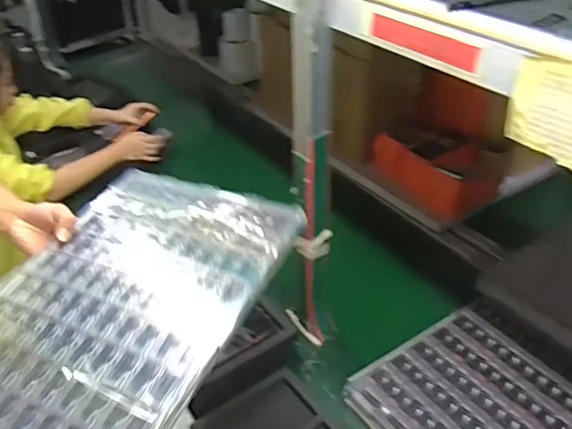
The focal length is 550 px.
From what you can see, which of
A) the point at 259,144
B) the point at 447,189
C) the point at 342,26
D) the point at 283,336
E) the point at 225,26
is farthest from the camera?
the point at 225,26

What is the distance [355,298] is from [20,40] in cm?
173.8

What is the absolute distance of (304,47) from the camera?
82.1cm

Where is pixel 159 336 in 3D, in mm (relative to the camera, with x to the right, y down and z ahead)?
(-143, 139, 608)

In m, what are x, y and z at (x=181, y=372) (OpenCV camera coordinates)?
(-0.112, 0.169, 0.572)

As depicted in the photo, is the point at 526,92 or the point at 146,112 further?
the point at 146,112

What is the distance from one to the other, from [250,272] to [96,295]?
0.19m

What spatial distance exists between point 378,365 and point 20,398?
697 mm

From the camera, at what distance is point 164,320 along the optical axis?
628mm

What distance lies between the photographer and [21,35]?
2.23m

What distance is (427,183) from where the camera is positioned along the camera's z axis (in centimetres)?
152.1

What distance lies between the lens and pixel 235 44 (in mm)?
2213

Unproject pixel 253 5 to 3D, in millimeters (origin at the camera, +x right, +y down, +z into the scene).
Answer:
(-124, -764, 2056)

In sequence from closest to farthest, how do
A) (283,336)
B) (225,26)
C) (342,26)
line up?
(342,26) < (283,336) < (225,26)

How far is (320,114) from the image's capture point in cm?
87.9

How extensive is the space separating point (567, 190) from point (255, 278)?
121.5cm

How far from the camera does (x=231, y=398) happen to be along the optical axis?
102.4cm

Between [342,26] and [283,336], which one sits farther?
[283,336]

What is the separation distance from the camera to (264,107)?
211.6 cm

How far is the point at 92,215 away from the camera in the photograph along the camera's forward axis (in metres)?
0.79

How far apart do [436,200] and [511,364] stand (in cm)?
56.5

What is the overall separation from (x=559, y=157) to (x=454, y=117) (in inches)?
40.05

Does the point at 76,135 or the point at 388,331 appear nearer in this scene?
the point at 388,331
